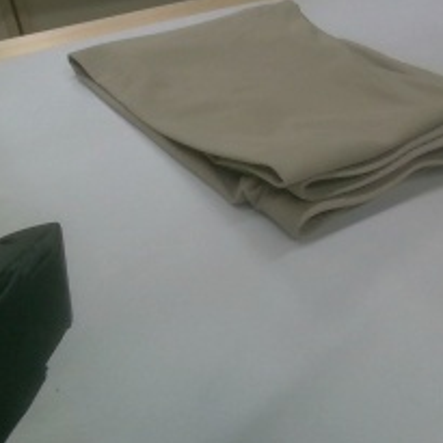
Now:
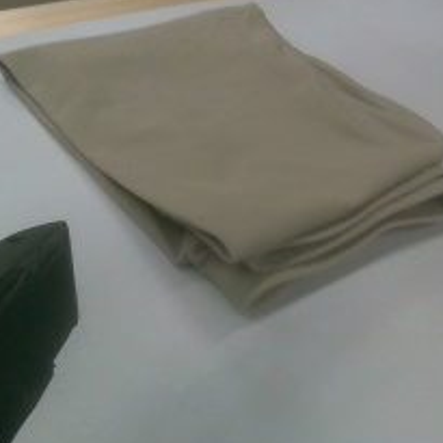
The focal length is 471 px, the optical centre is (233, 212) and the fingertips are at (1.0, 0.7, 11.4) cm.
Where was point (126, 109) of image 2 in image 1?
[182, 87]
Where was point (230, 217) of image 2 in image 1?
[278, 152]
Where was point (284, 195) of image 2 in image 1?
[325, 138]
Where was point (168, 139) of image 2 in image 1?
[220, 108]
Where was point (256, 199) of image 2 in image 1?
[300, 142]
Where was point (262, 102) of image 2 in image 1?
[301, 76]
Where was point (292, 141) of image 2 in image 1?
[330, 104]
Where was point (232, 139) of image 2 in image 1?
[276, 105]
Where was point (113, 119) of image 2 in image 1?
[171, 96]
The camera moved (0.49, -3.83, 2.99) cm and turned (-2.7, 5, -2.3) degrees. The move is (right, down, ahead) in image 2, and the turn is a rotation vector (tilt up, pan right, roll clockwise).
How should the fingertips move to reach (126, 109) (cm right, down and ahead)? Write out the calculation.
Same point in image 1: (182, 87)
Lens distortion: small
With the camera's turn undone = (182, 87) rotated by (2.7, -5, 2.3) degrees = (145, 58)
Parallax in y = 58 - 109 = -51 px
Pixels from centre = 58 - 212 = -154 px
Depth = (focal length * move down - pixels from centre * move ahead) / parallax = (471 * (-3.83) - (-154) * 2.99) / (-51) = (-1803.93 - (-460.46)) / (-51) = -1343.47 / (-51) = 26.3 cm
Right of the camera = (x - centre x) * depth / focal length = (126 - 233) * 26.3 / 471 = -6.0 cm
Down from the camera = (y - centre y) * depth / focal length = (109 - 212) * 26.3 / 471 = -5.8 cm
From the fingertips = (right, down, depth) - fingertips = (-6.0, -5.8, 26.3) - (1.0, 0.7, 11.4) = (-7.0, -6.5, 14.9) cm
Is that point where the fingertips would close? no
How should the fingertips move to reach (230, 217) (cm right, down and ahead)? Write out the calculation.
Same point in image 1: (278, 152)
Lens distortion: small
With the camera's turn undone = (278, 152) rotated by (2.7, -5, 2.3) degrees = (240, 131)
Parallax in y = 131 - 217 = -86 px
Pixels from centre = 131 - 212 = -81 px
Depth = (focal length * move down - pixels from centre * move ahead) / parallax = (471 * (-3.83) - (-81) * 2.99) / (-86) = (-1803.93 - (-242.19)) / (-86) = -1561.74 / (-86) = 18.2 cm
Right of the camera = (x - centre x) * depth / focal length = (230 - 233) * 18.2 / 471 = -0.1 cm
Down from the camera = (y - centre y) * depth / focal length = (217 - 212) * 18.2 / 471 = 0.2 cm
From the fingertips = (right, down, depth) - fingertips = (-0.1, 0.2, 18.2) - (1.0, 0.7, 11.4) = (-1.1, -0.5, 6.8) cm
Is that point where the fingertips would close? no
